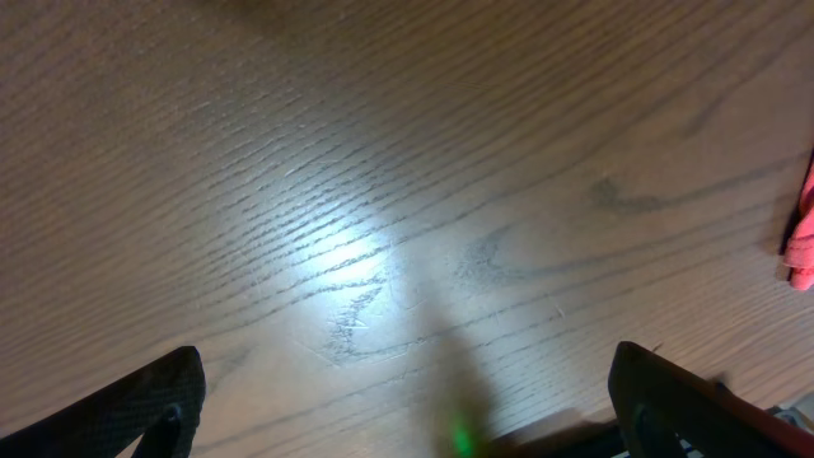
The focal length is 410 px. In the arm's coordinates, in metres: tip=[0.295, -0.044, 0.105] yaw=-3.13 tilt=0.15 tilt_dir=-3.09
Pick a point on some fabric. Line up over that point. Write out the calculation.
Fabric: at (798, 260)
Going straight down, the gripper lands at: (368, 200)
Gap right in the picture: about 0.254 m
Gap up in the picture: about -0.047 m
Picture right, in the arm's axes = (cos(yaw), sin(yaw)) = (cos(-3.13), sin(-3.13)) = (-1.000, -0.012)
Picture up, in the arm's axes = (-sin(yaw), cos(yaw)) = (0.012, -1.000)
Move = gap right * picture right + gap up * picture up = 0.254 * (-1.000, -0.012) + (-0.047) * (0.012, -1.000) = (-0.255, 0.044) m
New position = tip + move = (0.295, -0.044) + (-0.255, 0.044) = (0.040, 0.000) m
Distance to move = sqrt((-0.255)^2 + 0.044^2) = 0.259 m
Lined up to begin with (within 0.02 m)? 0.259 >= 0.02, so no
